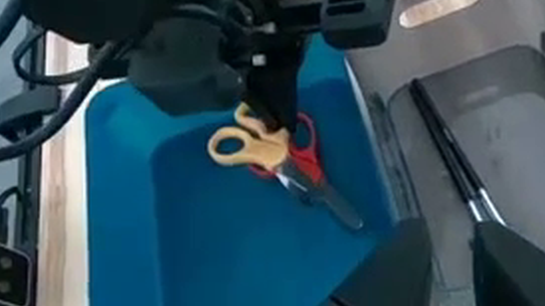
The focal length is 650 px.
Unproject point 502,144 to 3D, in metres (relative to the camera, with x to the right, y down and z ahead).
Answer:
(0.154, -0.006, 0.414)

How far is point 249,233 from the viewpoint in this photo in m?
0.462

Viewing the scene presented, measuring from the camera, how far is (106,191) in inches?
18.65

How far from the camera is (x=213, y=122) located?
0.519 metres

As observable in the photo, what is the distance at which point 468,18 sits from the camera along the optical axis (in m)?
0.425

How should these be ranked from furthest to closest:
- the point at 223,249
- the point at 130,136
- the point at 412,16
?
the point at 130,136 > the point at 223,249 > the point at 412,16

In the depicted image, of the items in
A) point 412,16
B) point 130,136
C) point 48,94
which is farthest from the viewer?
point 48,94

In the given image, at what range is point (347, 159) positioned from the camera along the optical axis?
1.508 feet

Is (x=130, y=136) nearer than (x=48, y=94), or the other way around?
(x=130, y=136)

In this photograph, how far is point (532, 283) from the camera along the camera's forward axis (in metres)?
0.075

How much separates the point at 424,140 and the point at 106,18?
23.4cm

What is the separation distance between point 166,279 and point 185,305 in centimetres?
2.8

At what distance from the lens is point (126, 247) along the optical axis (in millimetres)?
462

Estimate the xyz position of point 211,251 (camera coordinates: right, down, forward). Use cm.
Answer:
(-3.9, 6.8, 46.7)

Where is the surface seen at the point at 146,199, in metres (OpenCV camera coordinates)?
(-0.090, 0.034, 0.505)

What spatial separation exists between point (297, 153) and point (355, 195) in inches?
1.92

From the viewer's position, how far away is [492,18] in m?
0.427

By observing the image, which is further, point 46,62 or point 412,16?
point 46,62

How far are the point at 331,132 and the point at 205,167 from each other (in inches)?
3.91

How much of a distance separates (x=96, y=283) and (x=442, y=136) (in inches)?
9.39

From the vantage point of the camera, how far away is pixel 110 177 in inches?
19.09

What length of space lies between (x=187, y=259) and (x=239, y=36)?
20.8 centimetres

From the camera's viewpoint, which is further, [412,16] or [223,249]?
[223,249]
